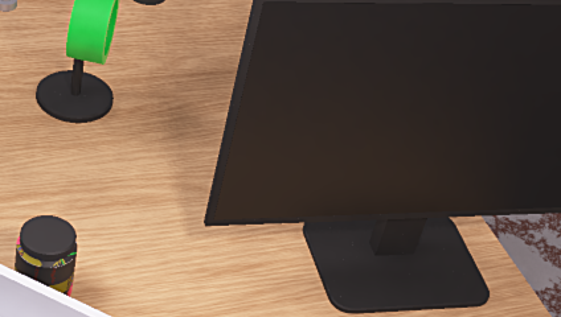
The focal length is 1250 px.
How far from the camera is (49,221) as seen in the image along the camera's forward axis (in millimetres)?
1459

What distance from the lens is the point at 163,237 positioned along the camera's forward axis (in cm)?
161.7

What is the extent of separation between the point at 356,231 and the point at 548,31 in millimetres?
392

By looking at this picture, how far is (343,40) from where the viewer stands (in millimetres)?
1383

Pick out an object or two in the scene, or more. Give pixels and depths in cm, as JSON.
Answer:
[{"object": "monitor", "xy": [434, 124], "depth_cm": 150.8}]

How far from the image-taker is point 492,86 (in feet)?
4.890

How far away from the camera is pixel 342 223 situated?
5.551ft

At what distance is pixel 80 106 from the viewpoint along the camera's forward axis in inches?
69.45

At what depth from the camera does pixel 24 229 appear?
1440 millimetres

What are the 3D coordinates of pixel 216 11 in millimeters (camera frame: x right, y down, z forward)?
(-105, -241, 2042)

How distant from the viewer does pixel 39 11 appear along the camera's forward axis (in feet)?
6.382

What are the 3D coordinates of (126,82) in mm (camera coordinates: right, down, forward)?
(-229, -113, 1850)
